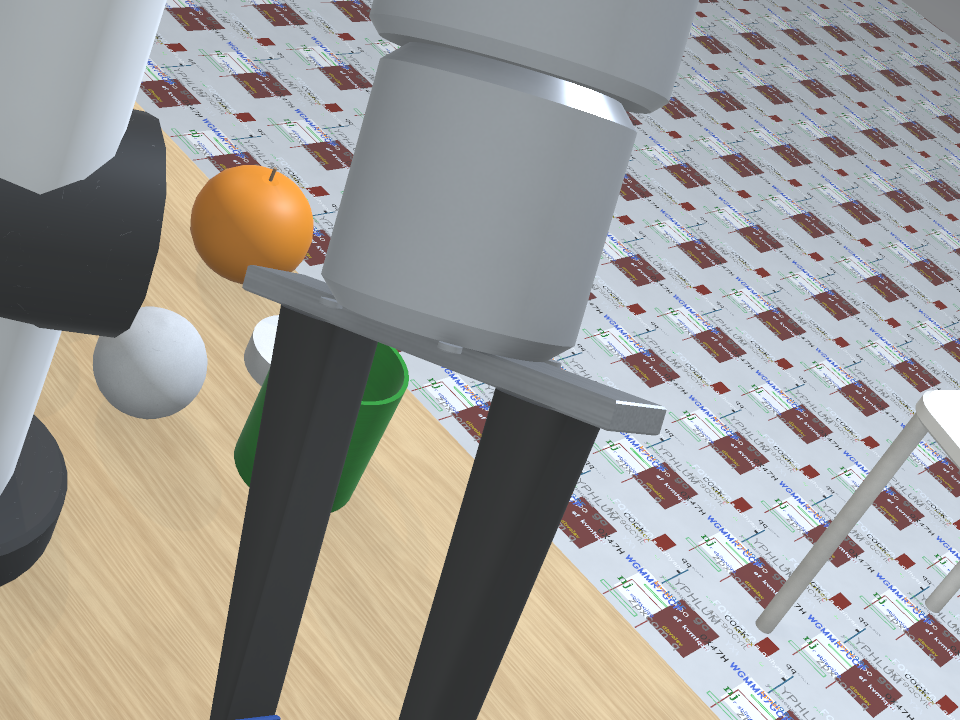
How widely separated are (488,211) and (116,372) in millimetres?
645

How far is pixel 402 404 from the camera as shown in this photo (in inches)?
42.15

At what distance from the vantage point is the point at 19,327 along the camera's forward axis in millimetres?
728

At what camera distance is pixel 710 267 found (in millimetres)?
3142

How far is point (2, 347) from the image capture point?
732 millimetres

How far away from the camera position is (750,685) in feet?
7.339

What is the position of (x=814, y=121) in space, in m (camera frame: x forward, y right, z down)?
(3.960, 0.833, -0.594)

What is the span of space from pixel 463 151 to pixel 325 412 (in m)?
0.075

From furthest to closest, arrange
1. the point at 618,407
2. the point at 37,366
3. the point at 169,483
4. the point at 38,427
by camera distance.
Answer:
1. the point at 169,483
2. the point at 38,427
3. the point at 37,366
4. the point at 618,407

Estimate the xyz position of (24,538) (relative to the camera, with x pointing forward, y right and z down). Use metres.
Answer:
(0.802, -0.230, 0.090)

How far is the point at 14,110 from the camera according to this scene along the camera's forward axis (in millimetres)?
658

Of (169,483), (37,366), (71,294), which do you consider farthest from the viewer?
(169,483)

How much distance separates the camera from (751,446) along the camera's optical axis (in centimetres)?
270.9

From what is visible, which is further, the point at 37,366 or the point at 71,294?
the point at 37,366

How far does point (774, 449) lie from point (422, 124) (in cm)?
248.6

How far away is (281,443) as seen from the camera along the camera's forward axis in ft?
1.141

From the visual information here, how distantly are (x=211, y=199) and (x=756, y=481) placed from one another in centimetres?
172.8

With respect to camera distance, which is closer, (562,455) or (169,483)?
(562,455)

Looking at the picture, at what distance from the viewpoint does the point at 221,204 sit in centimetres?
105.1

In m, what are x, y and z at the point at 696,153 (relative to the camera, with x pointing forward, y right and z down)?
(3.525, 0.480, -0.458)

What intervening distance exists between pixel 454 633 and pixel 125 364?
63.1 centimetres

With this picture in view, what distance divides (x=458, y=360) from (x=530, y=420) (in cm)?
2.3

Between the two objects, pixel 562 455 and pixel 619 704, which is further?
pixel 619 704
